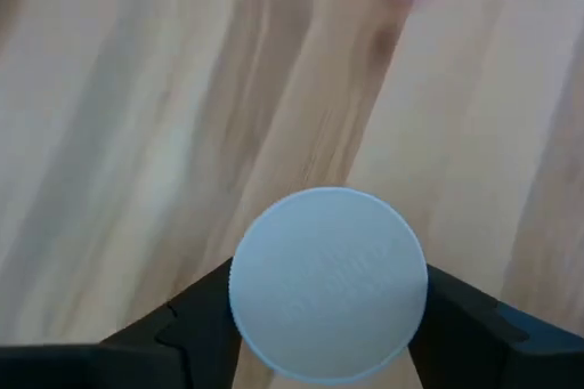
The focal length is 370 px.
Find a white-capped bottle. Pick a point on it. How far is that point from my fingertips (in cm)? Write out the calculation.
Where the fingertips would meet: at (318, 273), depth ≈ 11.0 cm
White-capped bottle: at (329, 299), depth ≈ 8.2 cm
Forward = object depth - fingertip depth = 8.2 - 11.0 = -2.8 cm
Right of the fingertips ≈ 0.0 cm
Down from the fingertips ≈ 0.1 cm
Total distance = sqrt(forward^2 + right^2 + down^2) = sqrt((-2.8)^2 + 0.0^2 + 0.1^2) = 2.8 cm
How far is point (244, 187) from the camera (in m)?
0.18
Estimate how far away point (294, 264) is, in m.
0.08
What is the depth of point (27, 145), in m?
0.17
